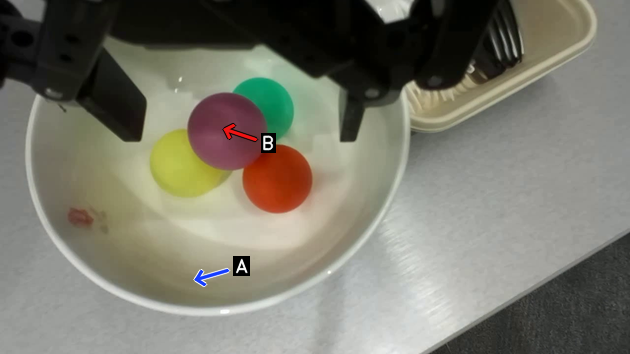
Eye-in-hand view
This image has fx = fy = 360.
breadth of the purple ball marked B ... 0.040 m.
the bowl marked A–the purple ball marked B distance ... 0.074 m.
